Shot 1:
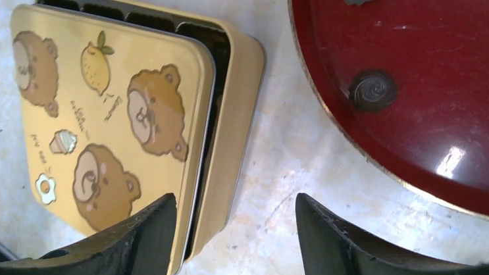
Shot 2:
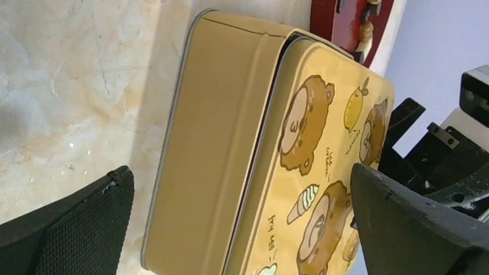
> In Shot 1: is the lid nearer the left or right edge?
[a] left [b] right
a
